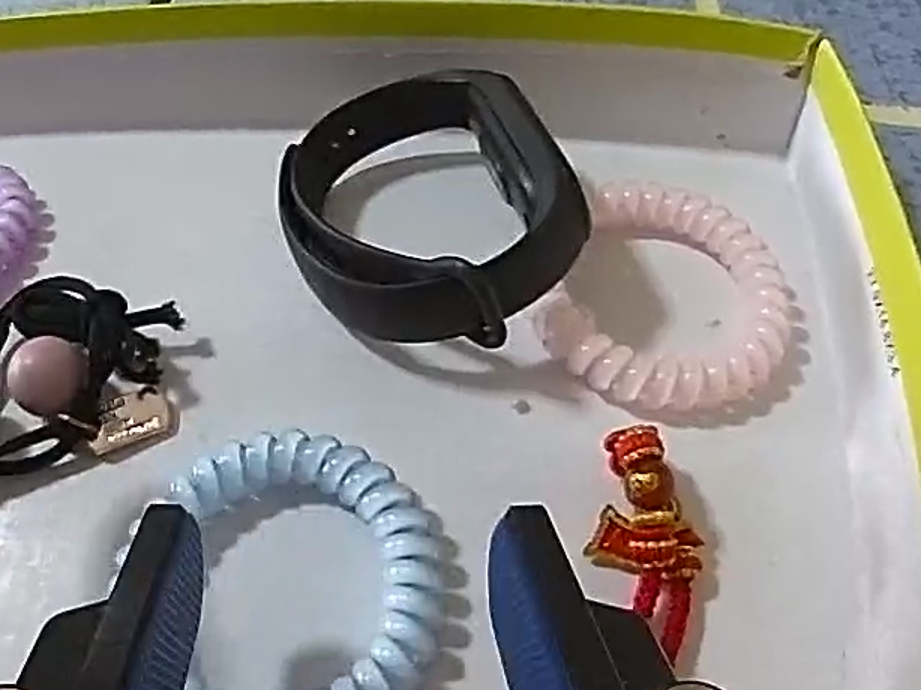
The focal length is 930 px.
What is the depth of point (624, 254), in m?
0.18
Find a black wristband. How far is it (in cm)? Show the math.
Location: (407, 300)
Endpoints: (315, 293), (552, 139)
Size in pixels = √((552 - 315)² + (293 - 139)²) = 283 px
Actual size ≈ 5.0 cm
Distance from the camera = focal length × actual size / size in pixels = 930 × 5.0 / 283 = 16.4 cm
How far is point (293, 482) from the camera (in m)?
0.15
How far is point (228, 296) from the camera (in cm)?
18.2
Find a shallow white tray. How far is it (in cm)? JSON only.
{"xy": [840, 605], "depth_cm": 12.8}
